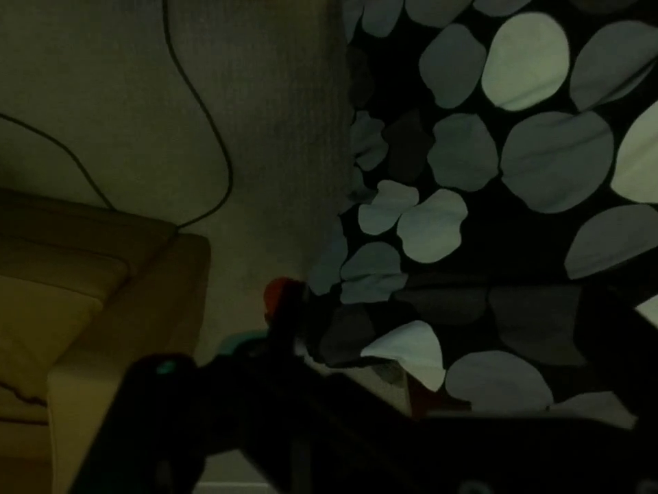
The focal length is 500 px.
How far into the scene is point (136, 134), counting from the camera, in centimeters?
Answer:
124.3 cm
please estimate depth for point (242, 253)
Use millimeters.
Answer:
1359 mm
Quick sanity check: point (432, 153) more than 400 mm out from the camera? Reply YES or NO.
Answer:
YES
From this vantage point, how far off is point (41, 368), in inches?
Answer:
41.6 in
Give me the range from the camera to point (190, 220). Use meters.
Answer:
1.329 m
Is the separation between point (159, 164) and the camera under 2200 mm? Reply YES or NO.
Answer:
YES
